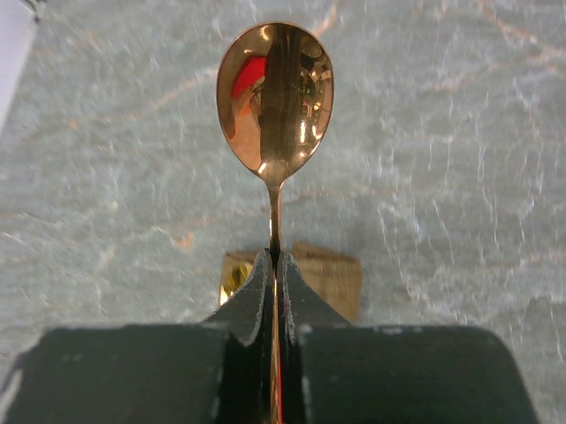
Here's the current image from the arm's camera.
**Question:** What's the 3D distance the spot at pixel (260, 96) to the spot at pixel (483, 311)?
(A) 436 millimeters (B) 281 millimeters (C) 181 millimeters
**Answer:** C

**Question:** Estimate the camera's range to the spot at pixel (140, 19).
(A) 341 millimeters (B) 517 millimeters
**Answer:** A

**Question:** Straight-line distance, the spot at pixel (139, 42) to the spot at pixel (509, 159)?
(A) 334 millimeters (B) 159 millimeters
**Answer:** A

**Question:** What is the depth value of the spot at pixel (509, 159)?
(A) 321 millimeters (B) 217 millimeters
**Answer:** B

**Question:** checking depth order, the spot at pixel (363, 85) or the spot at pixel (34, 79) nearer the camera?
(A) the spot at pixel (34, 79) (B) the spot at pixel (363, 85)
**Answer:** B

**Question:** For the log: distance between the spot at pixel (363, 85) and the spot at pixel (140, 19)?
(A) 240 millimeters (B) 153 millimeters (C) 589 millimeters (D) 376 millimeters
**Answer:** A

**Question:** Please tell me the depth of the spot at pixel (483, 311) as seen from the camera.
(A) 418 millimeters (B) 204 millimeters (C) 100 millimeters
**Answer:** B

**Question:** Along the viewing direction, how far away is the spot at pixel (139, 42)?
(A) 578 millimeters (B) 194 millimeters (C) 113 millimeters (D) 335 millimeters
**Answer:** D

